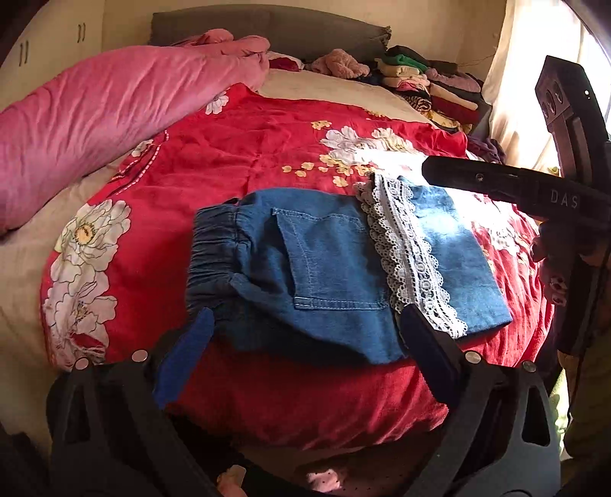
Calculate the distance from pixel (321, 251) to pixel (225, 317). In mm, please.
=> Best guess: 93 millimeters.
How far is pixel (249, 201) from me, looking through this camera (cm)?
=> About 18.6 centimeters from the camera.
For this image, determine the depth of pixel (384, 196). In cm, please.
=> 25.6 centimeters or so.
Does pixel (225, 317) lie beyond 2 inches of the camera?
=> yep
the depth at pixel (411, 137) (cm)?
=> Roughly 55.2 centimeters from the viewpoint.
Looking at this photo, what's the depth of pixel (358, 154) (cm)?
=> About 38.6 centimeters from the camera.
